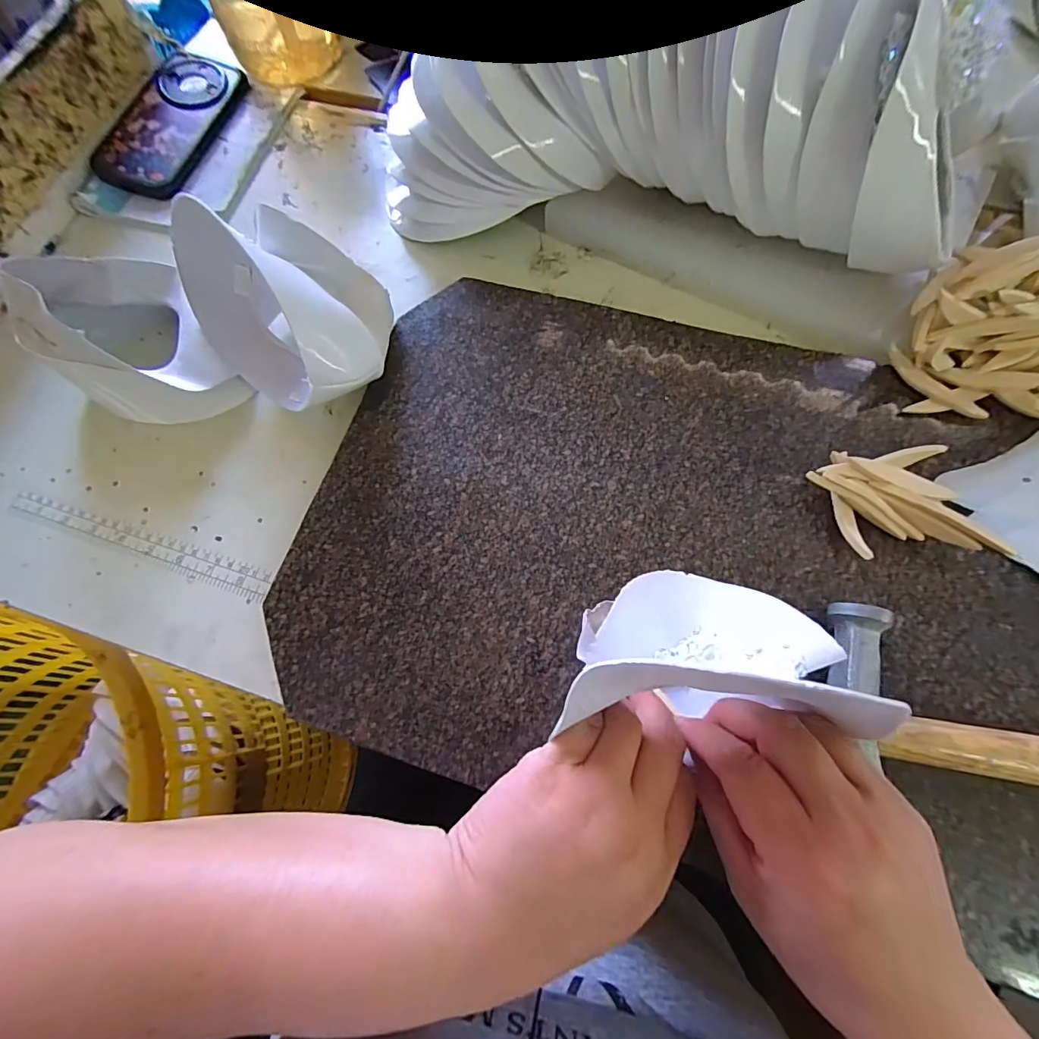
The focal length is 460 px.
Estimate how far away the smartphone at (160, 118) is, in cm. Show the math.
Edges: (216, 61), (122, 190)
Physical span across the view ≈ 15.6 cm
Span in pixels = sqrt((216 - 122)^2 + (190 - 61)^2) = 160 px
Distance = focal length * physical span / span in pixels = 460 * 15.6 / 160 = 44.9 cm
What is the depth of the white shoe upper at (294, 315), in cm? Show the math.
Edges: (171, 203), (383, 372)
Physical span across the view ≈ 19.2 cm
Span in pixels = sqrt((383 - 171)^2 + (372 - 203)^2) = 271 px
Distance = focal length * physical span / span in pixels = 460 * 19.2 / 271 = 32.6 cm
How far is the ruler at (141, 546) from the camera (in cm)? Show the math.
Edges: (18, 494), (268, 591)
Physical span across the view ≈ 19.5 cm
Span in pixels = sqrt((268 - 18)^2 + (591 - 494)^2) = 268 px
Distance = focal length * physical span / span in pixels = 460 * 19.5 / 268 = 33.5 cm
